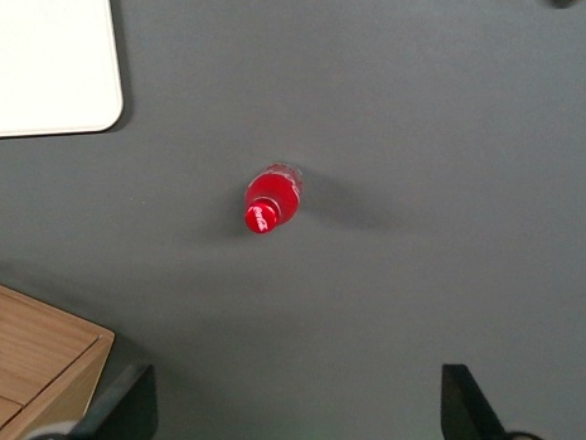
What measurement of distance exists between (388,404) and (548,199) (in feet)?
1.11

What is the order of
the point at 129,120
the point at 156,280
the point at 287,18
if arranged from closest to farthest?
the point at 287,18 → the point at 129,120 → the point at 156,280

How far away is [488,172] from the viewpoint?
57.5 cm

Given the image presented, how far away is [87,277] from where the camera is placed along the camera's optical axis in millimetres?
632

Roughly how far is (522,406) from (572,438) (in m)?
0.09

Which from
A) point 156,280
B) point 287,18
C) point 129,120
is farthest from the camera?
point 156,280

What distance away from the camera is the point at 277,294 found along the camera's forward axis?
2.044 ft

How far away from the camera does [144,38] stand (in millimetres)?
561

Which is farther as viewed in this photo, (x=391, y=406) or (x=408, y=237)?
(x=391, y=406)

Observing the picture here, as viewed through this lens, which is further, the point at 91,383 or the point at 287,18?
the point at 91,383

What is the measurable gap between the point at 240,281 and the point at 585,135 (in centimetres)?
46.0

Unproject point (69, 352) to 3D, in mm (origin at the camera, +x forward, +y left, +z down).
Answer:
(589, 261, 155)

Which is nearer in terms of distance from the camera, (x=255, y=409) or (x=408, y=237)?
(x=408, y=237)

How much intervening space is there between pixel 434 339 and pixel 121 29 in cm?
53.8

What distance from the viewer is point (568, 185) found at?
574 millimetres

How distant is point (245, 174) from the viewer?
1.937 ft

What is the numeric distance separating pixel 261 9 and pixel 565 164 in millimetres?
406

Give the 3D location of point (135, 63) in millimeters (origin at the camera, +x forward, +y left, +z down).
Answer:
(568, 182, -181)

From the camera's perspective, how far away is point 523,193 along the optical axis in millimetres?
578

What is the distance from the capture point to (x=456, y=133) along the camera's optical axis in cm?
56.6

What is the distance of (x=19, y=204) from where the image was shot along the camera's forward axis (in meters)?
0.61

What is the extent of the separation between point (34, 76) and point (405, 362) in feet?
1.89

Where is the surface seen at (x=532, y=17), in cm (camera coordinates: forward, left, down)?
(53.2, -27.5, -23.3)
